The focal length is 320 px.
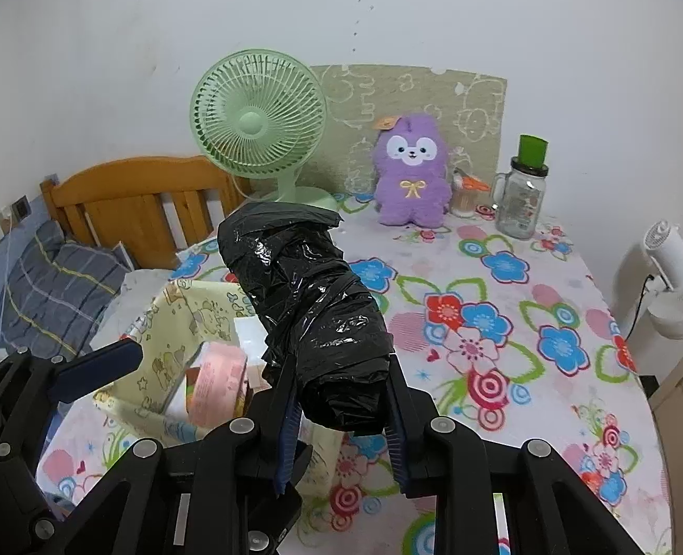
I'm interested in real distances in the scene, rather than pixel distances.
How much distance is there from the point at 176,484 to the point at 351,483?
21.6 cm

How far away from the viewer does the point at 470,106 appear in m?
0.536

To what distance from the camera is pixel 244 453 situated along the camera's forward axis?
0.231 feet

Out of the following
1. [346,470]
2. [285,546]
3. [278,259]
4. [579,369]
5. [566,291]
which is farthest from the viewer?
[566,291]

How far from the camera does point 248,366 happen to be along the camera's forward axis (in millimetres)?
250

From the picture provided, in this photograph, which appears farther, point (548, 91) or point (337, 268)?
point (548, 91)

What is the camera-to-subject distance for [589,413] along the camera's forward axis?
0.251 metres

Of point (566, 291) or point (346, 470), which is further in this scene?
point (566, 291)

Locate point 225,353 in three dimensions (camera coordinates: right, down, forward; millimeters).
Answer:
(-104, 68, 270)

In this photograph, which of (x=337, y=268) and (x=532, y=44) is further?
(x=532, y=44)

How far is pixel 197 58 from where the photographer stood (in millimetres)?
550

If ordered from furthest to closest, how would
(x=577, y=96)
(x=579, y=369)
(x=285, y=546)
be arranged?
1. (x=577, y=96)
2. (x=579, y=369)
3. (x=285, y=546)

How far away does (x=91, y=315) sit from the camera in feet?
2.270

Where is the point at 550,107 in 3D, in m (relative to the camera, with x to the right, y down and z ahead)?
(0.426, -0.351, 0.485)

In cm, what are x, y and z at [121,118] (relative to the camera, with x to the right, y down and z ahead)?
(-61.3, -44.8, 65.9)

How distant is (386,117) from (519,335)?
47.7 centimetres

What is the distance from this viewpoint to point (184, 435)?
0.176 metres

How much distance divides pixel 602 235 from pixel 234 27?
38.89 inches

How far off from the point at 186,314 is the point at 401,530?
0.298m

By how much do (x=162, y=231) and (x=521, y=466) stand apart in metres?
0.997

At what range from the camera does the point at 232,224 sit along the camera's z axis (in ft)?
0.430

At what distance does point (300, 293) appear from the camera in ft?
0.384

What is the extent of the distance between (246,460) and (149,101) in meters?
0.882
